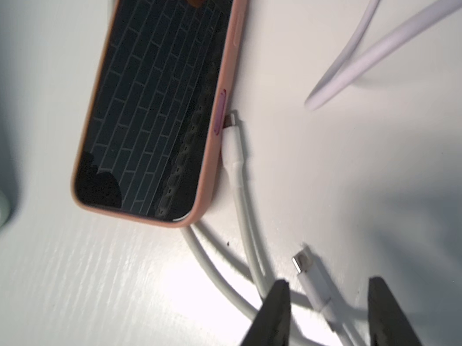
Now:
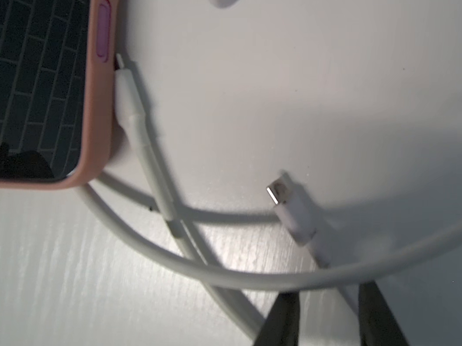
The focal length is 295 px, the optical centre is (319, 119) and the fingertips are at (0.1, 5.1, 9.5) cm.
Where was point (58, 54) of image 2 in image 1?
[171, 103]
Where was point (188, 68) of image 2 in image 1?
[279, 132]
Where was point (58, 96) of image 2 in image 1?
[183, 149]
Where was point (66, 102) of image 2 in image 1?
[187, 155]
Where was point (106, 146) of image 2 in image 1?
[210, 194]
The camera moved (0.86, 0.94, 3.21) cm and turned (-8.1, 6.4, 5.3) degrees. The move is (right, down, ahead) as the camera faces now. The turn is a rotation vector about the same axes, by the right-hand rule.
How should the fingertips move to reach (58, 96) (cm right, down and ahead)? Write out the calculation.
In image 1: (183, 149)
Lens distortion: small
With the camera's turn undone = (183, 149) rotated by (8.1, -6.4, -5.3) degrees = (144, 122)
Disparity in x = 144 - 58 = 86 px
Pixels from centre = 144 - 319 = -175 px
Depth = (focal length * move right - pixels from centre * move ahead) / disparity = (295 * 0.86 - (-175) * 3.21) / 86 = (253.7 - (-561.75)) / 86 = 815.45 / 86 = 9.5 cm
Right of the camera = (x - centre x) * depth / focal length = (58 - 319) * 9.5 / 295 = -8.4 cm
Down from the camera = (y - centre y) * depth / focal length = (96 - 119) * 9.5 / 295 = -0.7 cm
Offset = (right, down, depth) - fingertips = (-8.4, -0.7, 9.5) - (0.1, 5.1, 9.5) = (-8.5, -5.8, 0.0) cm
Would the fingertips close on that exact spot? no
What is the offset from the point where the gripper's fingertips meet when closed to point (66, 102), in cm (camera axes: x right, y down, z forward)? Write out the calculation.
In image 1: (187, 155)
Lens distortion: small
With the camera's turn undone = (187, 155) rotated by (8.1, -6.4, -5.3) degrees = (149, 128)
Disparity in x = 149 - 66 = 83 px
Pixels from centre = 149 - 319 = -170 px
Depth = (focal length * move right - pixels from centre * move ahead) / disparity = (295 * 0.86 - (-170) * 3.21) / 83 = (253.7 - (-545.7)) / 83 = 799.4 / 83 = 9.6 cm
Right of the camera = (x - centre x) * depth / focal length = (66 - 319) * 9.6 / 295 = -8.2 cm
Down from the camera = (y - centre y) * depth / focal length = (102 - 119) * 9.6 / 295 = -0.6 cm
Offset = (right, down, depth) - fingertips = (-8.2, -0.6, 9.6) - (0.1, 5.1, 9.5) = (-8.3, -5.7, 0.1) cm
Would the fingertips close on that exact spot? no
